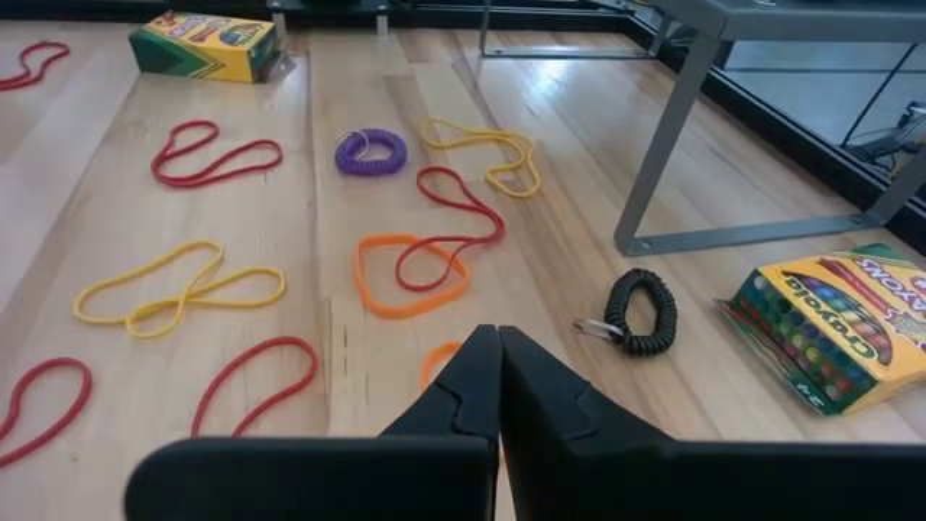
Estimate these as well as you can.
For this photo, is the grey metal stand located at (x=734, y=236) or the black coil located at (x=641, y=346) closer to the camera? the black coil
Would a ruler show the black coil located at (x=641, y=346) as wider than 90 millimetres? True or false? false
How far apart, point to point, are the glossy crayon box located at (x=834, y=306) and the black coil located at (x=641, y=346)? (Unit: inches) 3.9 inches
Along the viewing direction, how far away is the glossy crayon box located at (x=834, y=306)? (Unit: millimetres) 227 millimetres
